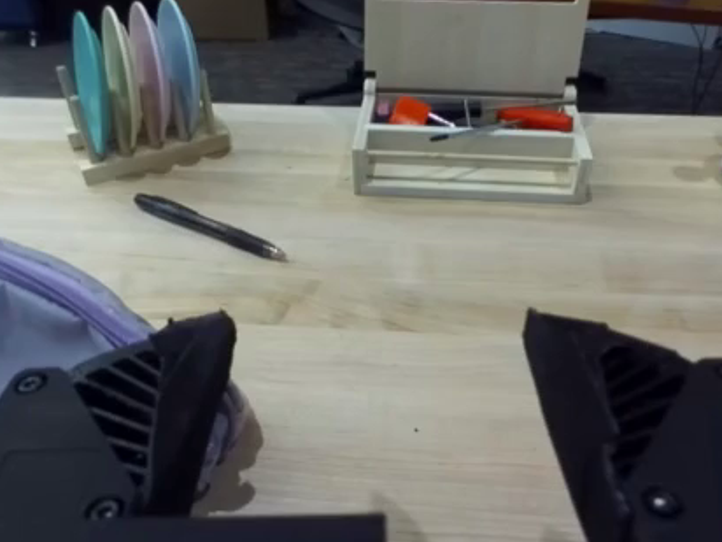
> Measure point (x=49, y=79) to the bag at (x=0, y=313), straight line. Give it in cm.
302
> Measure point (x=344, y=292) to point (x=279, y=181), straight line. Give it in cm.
15
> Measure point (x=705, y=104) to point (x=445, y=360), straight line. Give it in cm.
259
